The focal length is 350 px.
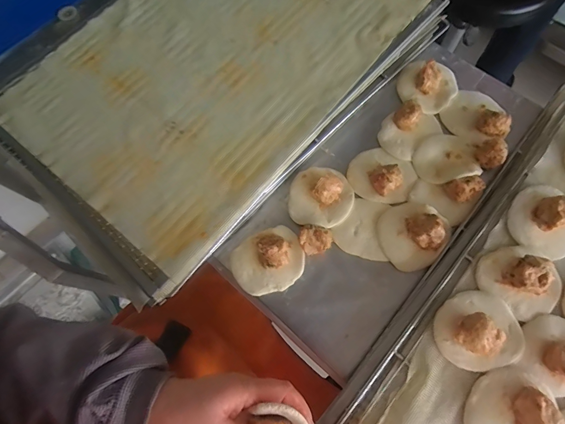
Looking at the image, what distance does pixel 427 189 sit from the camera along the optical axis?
0.49 meters

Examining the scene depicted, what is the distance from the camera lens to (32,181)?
3.753 ft

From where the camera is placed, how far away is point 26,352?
0.923 feet

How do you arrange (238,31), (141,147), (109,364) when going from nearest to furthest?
(109,364) → (141,147) → (238,31)

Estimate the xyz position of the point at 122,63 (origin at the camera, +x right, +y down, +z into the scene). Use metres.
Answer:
(-0.229, -0.214, 0.502)

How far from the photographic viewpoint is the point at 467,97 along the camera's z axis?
519 mm

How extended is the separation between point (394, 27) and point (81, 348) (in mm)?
543

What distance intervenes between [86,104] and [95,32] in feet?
0.43

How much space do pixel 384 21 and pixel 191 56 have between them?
0.939 feet

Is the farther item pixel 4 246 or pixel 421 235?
pixel 4 246

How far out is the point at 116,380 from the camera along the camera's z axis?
0.930 ft

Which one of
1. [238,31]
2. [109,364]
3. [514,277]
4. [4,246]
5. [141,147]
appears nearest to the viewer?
[109,364]

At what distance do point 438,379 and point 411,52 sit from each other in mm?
457

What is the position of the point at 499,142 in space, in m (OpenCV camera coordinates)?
(0.287, -0.093, 0.463)

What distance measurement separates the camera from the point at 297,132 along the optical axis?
46.4 cm

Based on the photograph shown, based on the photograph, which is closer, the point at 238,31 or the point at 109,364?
the point at 109,364

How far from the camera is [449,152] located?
0.50 m

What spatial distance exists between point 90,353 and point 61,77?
1.367 feet

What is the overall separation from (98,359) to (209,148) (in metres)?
0.27

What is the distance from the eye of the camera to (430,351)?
0.40 meters

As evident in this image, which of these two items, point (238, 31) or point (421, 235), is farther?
point (238, 31)

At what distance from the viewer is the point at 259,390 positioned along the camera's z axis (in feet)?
1.01

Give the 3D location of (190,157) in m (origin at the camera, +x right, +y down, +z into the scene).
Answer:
(-0.120, -0.071, 0.457)
